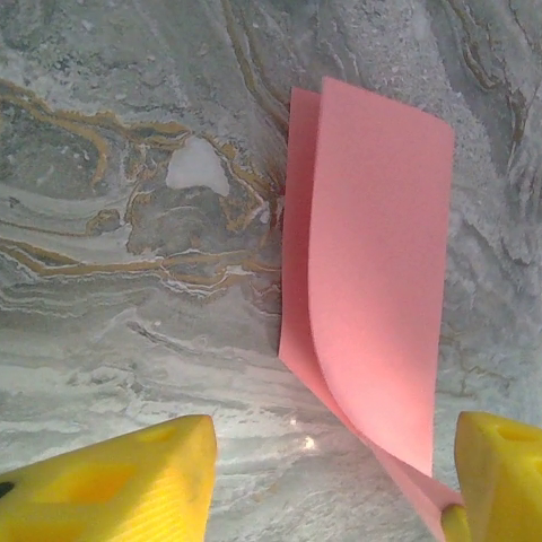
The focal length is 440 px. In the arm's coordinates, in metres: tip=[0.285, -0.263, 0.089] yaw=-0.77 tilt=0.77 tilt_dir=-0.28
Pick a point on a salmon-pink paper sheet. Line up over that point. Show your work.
Salmon-pink paper sheet: pixel (370, 158)
Where the gripper would land: (190, 356)
Offset right in the image ≈ 0.073 m
Offset up in the image ≈ 0.070 m
Image right, in the arm's axes = (cos(yaw), sin(yaw)) = (cos(-0.77), sin(-0.77)) = (0.718, -0.696)
Image up, in the arm's axes = (-sin(yaw), cos(yaw)) = (0.696, 0.718)
Move = offset right · image right + offset up · image up = 0.073 · (0.718, -0.696) + 0.070 · (0.696, 0.718) = (0.101, -0.001) m
New position = tip + move = (0.285, -0.263) + (0.101, -0.001) = (0.386, -0.264) m
Length of the move = √(0.101² + (-0.001)²) = 0.101 m
Lined up to begin with (within 0.02 m)? 0.101 ≥ 0.02, so no
